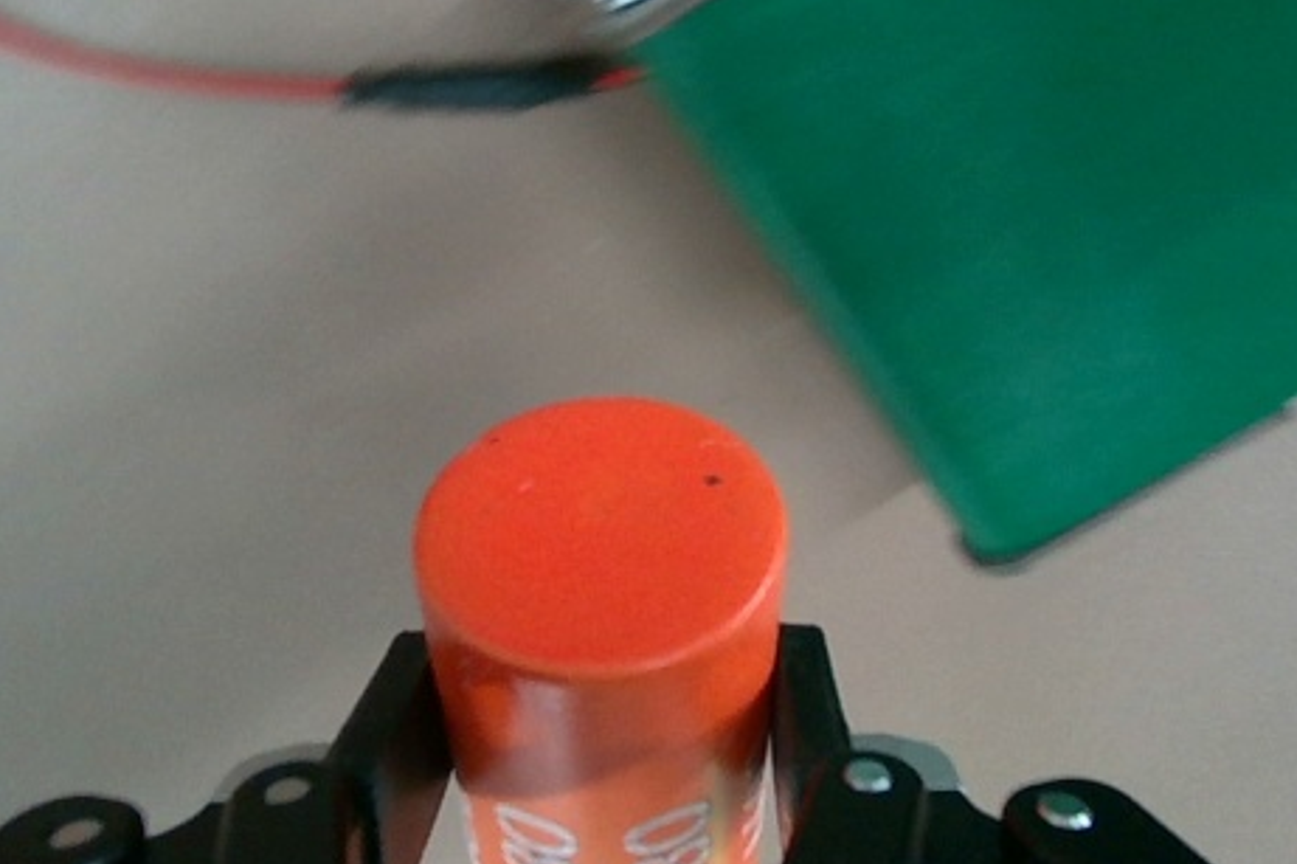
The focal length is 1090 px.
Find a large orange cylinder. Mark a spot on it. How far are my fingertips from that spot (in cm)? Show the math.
Where the fingertips would meet: at (609, 686), depth ≈ 16.4 cm
Large orange cylinder: at (603, 629), depth ≈ 12.1 cm
Ahead = object depth - fingertip depth = 12.1 - 16.4 = -4.3 cm
Right of the fingertips ≈ 0.2 cm
Down from the fingertips ≈ -2.3 cm
Total distance = sqrt(ahead^2 + right^2 + down^2) = sqrt((-4.3)^2 + 0.2^2 + (-2.3)^2) = 4.9 cm
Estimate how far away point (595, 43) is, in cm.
26.3
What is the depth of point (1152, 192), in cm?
21.8
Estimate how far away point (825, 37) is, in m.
0.200
